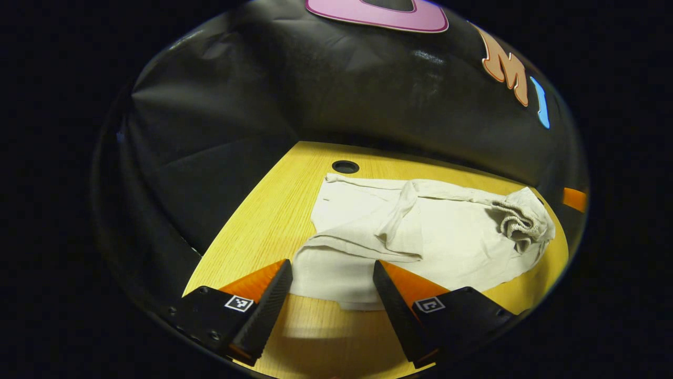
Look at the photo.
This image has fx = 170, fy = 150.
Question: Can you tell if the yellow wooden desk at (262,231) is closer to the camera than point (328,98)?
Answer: Yes.

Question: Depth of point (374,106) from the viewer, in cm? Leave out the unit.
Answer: 26.5

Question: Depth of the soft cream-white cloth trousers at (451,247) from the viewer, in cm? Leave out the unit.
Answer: 15.3

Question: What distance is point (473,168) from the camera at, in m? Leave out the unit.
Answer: 0.334

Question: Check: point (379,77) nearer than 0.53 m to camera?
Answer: Yes.

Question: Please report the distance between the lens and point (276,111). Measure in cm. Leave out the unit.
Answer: 29.0

